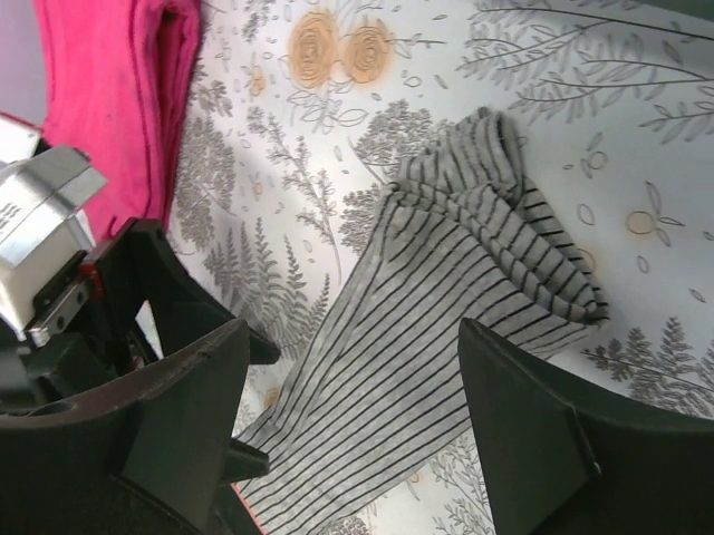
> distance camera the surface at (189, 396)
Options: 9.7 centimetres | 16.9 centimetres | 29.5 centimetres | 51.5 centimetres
9.7 centimetres
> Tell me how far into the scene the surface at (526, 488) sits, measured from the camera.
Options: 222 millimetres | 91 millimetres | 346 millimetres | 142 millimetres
91 millimetres
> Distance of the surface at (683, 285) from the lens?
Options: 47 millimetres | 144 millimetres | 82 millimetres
144 millimetres
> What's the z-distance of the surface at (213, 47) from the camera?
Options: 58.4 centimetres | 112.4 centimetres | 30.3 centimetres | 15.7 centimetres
30.3 centimetres
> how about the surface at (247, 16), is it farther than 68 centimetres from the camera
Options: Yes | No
No
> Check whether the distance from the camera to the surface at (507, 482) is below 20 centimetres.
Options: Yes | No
Yes
